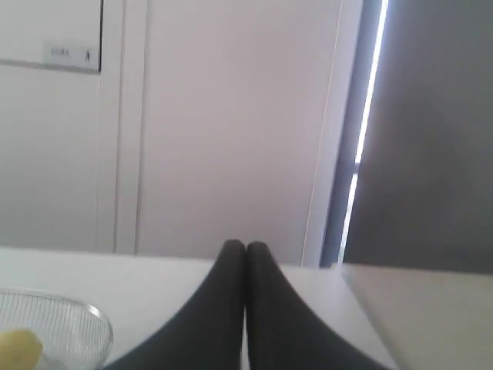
### How long is the small sticker at <60, 54> physically? No need to be exact. Write numbers in words.
One hundred thirty-seven millimetres

### What's the range from the camera to the small sticker at <60, 54>? No need to be exact. Write numbers in words.
Nine hundred sixty-seven millimetres

### Let me know whether the small sticker at <60, 54> exceeds 40 millimetres in width. Return a boolean.
True

